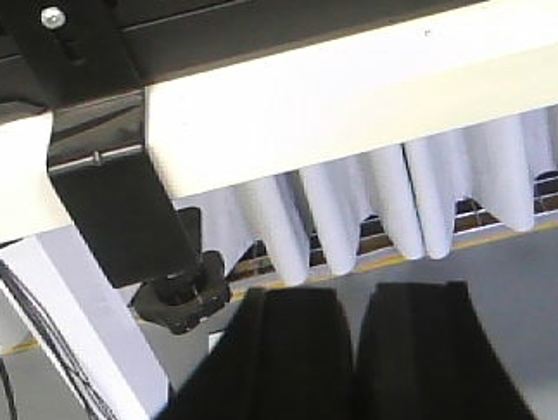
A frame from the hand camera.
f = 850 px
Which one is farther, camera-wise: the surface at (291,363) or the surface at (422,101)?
The surface at (422,101)
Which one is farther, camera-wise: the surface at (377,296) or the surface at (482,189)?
The surface at (482,189)
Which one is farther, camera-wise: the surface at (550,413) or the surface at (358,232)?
The surface at (358,232)
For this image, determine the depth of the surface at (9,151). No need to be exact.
About 29 cm
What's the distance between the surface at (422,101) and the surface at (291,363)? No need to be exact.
About 19 cm
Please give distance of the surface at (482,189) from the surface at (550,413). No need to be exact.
About 35 cm
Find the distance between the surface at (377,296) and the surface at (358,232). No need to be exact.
About 124 cm
